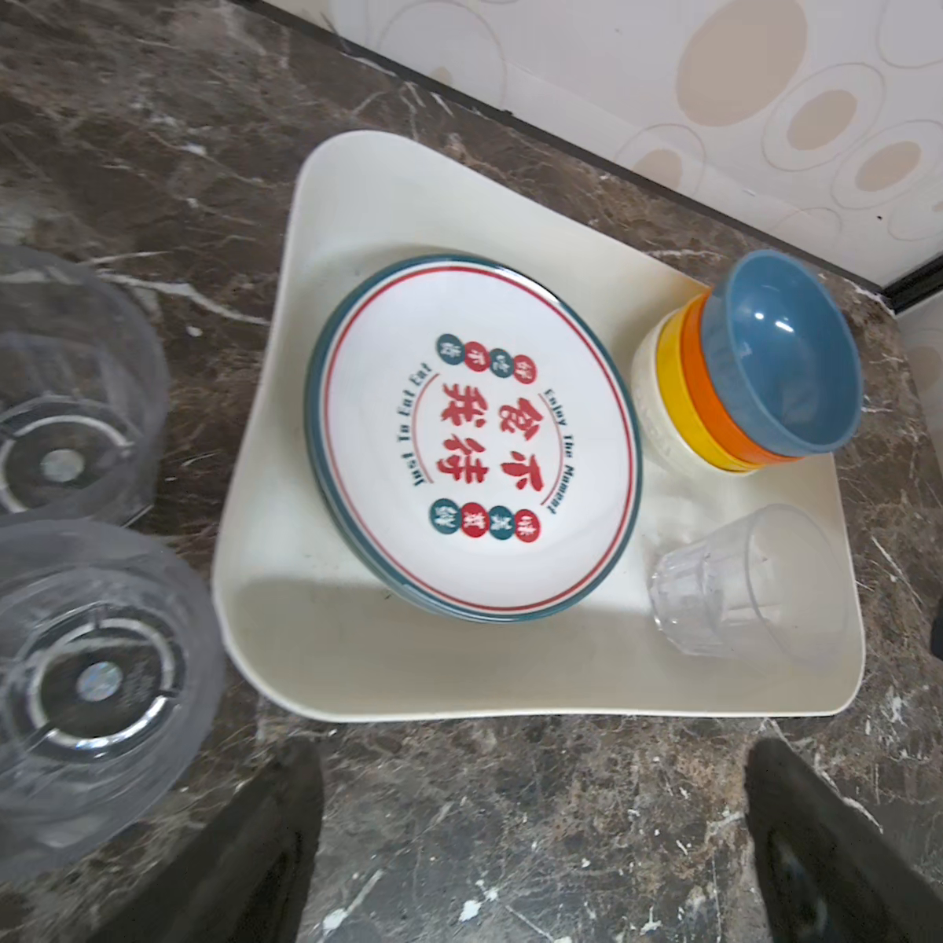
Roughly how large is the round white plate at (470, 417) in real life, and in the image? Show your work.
Real size: about 19.4 cm
Opposite edges: (388, 269), (559, 610)
Size in pixels = sqrt((559 - 388)^2 + (610 - 269)^2) = 381 px
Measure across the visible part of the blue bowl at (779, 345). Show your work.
Real size: about 11.3 cm
Opposite edges: (729, 275), (838, 446)
Size in pixels = sqrt((838 - 729)^2 + (446 - 275)^2) = 203 px
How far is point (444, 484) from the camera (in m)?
0.29
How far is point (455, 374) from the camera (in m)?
0.31
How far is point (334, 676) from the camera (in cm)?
24.9
